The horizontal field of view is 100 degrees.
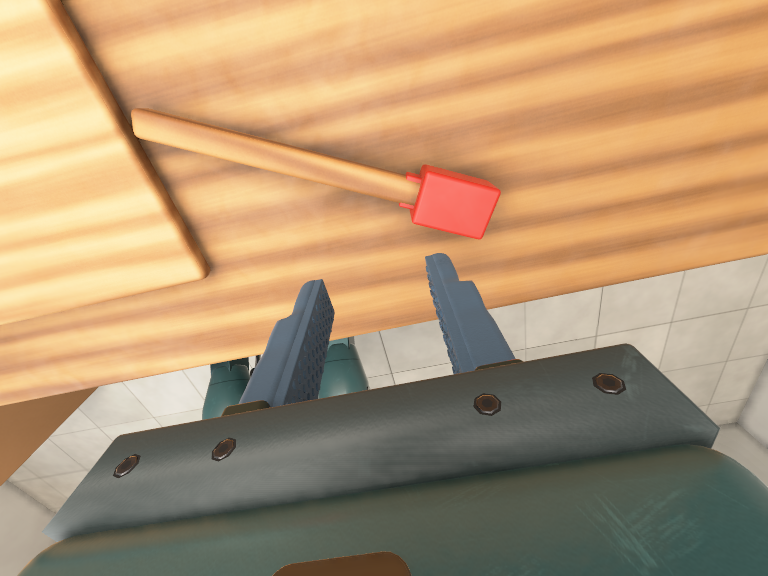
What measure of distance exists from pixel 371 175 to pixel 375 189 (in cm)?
1.4

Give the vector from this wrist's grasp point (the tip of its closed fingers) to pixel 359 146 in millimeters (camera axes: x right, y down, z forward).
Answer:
(-22, -142, 172)

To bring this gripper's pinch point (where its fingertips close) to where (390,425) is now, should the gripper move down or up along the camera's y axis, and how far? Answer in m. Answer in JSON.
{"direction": "down", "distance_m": 0.026}

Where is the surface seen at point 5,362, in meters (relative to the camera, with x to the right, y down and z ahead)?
(-0.538, 0.106, 0.456)

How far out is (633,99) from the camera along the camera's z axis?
309 millimetres

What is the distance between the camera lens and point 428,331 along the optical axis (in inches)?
52.97

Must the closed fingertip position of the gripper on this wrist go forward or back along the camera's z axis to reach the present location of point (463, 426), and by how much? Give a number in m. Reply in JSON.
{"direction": "back", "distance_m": 0.098}

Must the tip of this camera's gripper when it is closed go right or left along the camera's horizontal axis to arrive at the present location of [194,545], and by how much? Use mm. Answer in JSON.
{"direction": "left", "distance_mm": 25}

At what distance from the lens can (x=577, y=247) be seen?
0.385 meters

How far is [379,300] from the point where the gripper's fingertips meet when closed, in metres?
0.264

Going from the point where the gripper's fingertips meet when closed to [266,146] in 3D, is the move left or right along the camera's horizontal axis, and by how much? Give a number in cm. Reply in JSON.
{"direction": "left", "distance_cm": 10.6}

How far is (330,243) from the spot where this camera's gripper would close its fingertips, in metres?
0.237

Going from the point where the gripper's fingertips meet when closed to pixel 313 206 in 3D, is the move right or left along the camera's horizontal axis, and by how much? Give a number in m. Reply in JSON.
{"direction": "left", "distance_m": 0.075}

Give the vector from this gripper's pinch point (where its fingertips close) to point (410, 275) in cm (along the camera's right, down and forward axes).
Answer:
(3.6, -1.4, 24.7)

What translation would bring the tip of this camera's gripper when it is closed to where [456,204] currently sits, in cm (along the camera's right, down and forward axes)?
(7.2, -7.9, 15.4)

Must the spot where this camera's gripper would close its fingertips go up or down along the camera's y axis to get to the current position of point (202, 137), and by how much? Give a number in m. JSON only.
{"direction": "up", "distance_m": 0.136}

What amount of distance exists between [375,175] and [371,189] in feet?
0.045

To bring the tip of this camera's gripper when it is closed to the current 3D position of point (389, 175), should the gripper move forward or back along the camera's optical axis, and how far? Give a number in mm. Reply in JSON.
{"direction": "forward", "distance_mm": 156}

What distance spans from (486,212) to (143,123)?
0.325 metres

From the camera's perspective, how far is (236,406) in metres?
0.084
